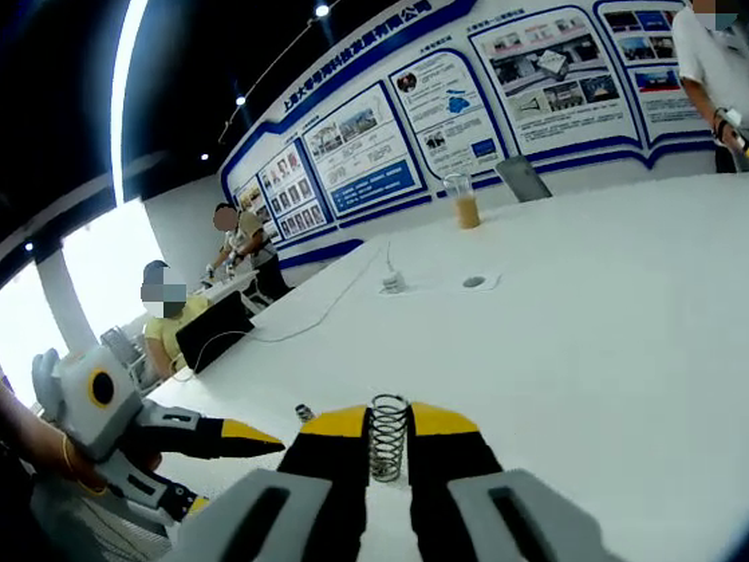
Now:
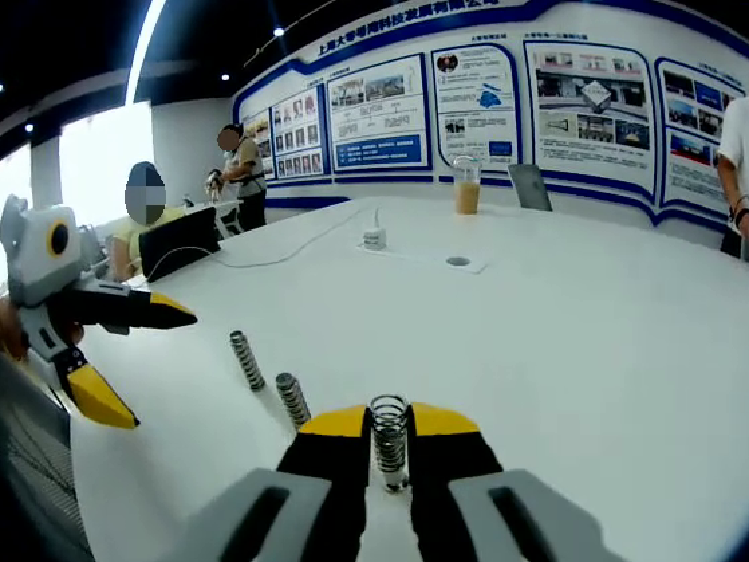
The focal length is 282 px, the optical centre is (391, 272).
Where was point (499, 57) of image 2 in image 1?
[451, 60]
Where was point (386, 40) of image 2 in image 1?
[343, 79]
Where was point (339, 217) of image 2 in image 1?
[357, 268]
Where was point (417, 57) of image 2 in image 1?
[377, 85]
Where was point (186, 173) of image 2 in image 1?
[193, 254]
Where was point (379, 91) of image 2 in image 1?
[354, 129]
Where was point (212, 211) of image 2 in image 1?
[237, 293]
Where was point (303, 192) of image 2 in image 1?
[313, 245]
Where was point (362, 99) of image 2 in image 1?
[340, 142]
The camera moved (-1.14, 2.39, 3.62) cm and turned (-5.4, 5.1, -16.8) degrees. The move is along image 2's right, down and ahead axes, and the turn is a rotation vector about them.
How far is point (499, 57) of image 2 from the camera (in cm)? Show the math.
Match in image 1: (451, 60)
Lens distortion: too large to triangulate
Depth by eye ≈ 152.5 cm
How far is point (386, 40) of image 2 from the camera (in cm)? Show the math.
Match in image 1: (343, 79)
Lens distortion: too large to triangulate
Depth by eye ≈ 194.5 cm
